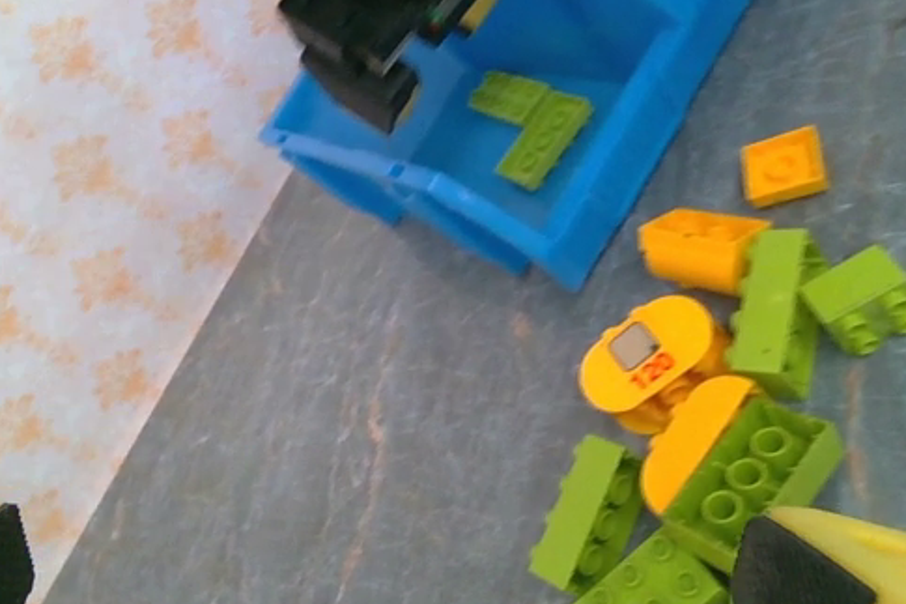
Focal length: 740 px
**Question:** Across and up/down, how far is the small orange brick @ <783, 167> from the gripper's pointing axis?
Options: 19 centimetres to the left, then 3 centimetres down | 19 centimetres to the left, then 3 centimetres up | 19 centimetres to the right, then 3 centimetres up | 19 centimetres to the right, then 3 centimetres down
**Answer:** 19 centimetres to the right, then 3 centimetres down

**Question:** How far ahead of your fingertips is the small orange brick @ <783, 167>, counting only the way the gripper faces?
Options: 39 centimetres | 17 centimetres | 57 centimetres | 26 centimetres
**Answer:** 26 centimetres

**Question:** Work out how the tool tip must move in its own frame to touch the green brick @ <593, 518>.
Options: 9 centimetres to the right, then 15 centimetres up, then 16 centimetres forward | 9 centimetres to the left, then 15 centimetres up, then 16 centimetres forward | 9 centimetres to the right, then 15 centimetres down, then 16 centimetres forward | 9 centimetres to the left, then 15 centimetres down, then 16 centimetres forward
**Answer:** 9 centimetres to the right, then 15 centimetres down, then 16 centimetres forward

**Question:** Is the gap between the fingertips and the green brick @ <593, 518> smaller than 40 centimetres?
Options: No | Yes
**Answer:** Yes

